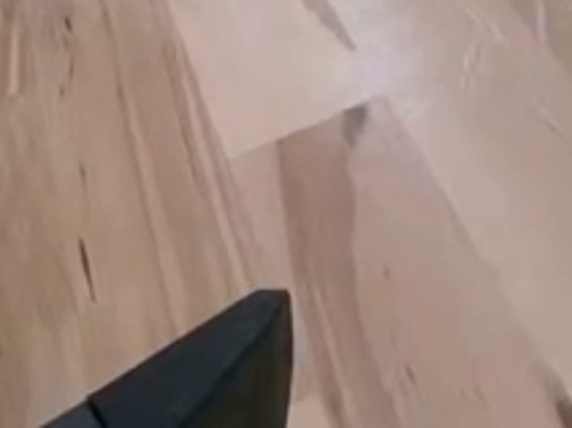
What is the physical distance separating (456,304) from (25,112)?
0.471 feet

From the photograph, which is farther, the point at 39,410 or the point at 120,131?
the point at 120,131

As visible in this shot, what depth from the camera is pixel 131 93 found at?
0.26 m

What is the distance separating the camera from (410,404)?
171mm

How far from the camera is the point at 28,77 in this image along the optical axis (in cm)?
27.2

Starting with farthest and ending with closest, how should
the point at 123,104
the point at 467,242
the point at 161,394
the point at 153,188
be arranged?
the point at 123,104 → the point at 153,188 → the point at 467,242 → the point at 161,394

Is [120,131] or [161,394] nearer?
[161,394]

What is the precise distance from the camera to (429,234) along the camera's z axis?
196 millimetres

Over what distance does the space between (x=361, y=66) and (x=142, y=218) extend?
0.07m

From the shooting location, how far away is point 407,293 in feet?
0.61

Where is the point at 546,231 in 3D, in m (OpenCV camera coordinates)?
(0.057, 0.004, 0.187)

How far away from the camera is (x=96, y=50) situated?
27.3 centimetres

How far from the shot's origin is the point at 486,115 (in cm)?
21.3

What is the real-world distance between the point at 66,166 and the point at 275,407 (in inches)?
6.36

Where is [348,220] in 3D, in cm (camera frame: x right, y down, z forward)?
(1.5, 0.2, 20.4)

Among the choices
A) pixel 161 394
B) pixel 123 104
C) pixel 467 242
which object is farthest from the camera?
pixel 123 104

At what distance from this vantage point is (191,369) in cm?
8.1

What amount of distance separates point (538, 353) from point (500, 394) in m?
0.01

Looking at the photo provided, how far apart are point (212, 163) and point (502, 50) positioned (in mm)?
81

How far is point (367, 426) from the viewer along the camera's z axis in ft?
0.56

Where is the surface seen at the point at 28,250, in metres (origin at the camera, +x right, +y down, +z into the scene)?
(-0.062, 0.009, 0.226)
